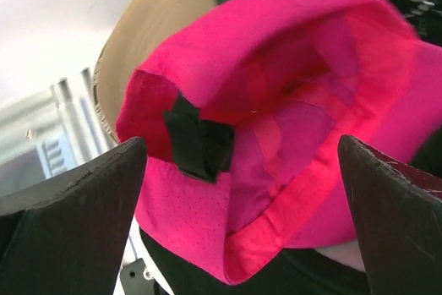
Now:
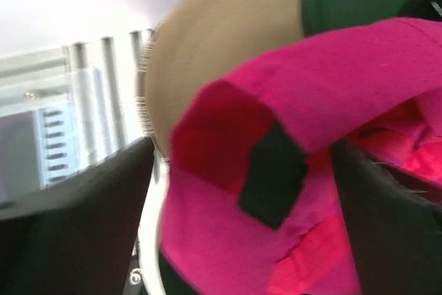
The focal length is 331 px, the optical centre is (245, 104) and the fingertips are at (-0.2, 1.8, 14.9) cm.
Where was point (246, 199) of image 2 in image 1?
[178, 160]
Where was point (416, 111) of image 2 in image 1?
[323, 59]
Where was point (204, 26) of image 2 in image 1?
[141, 35]
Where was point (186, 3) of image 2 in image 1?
[123, 20]
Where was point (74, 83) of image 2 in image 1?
[65, 115]
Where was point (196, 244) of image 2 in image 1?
[160, 213]
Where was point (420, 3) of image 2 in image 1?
out of view
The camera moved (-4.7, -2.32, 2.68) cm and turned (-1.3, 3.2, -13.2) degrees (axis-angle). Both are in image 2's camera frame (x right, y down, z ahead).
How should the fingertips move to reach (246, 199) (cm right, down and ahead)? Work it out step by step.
Same point in image 1: (178, 160)
Lens distortion: small
With the camera's turn undone = (178, 160) rotated by (1.3, -3.2, 13.2) degrees = (149, 134)
Shift in x = 149 - 246 = -97 px
Pixels from centre = 149 - 245 = -96 px
Depth = (focal length * move right - pixels from centre * move ahead) / shift = (331 * (-4.7) - (-96) * 2.68) / (-97) = (-1555.7 - (-257.28)) / (-97) = -1298.42 / (-97) = 13.4 cm
Right of the camera = (x - centre x) * depth / focal length = (246 - 245) * 13.4 / 331 = 0.0 cm
Down from the camera = (y - centre y) * depth / focal length = (199 - 104) * 13.4 / 331 = 3.8 cm
Offset = (right, down, depth) - fingertips = (0.0, 3.8, 13.4) - (-0.2, 1.8, 14.9) = (0.2, 2.0, -1.5) cm
Would the fingertips close on that exact spot? maybe
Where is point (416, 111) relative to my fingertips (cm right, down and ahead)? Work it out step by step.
Same point in image 1: (323, 59)
Lens distortion: small
With the camera's turn undone = (323, 59) rotated by (1.3, -3.2, 13.2) degrees = (313, 69)
Shift in x = 313 - 416 = -103 px
Pixels from centre = 313 - 245 = 68 px
Depth = (focal length * move right - pixels from centre * move ahead) / shift = (331 * (-4.7) - 68 * 2.68) / (-103) = (-1555.7 - 182.24) / (-103) = -1737.94 / (-103) = 16.9 cm
Right of the camera = (x - centre x) * depth / focal length = (416 - 245) * 16.9 / 331 = 8.7 cm
Down from the camera = (y - centre y) * depth / focal length = (111 - 104) * 16.9 / 331 = 0.4 cm
Offset = (right, down, depth) - fingertips = (8.7, 0.4, 16.9) - (-0.2, 1.8, 14.9) = (8.9, -1.4, 2.0) cm
Would the fingertips close on that exact spot? no
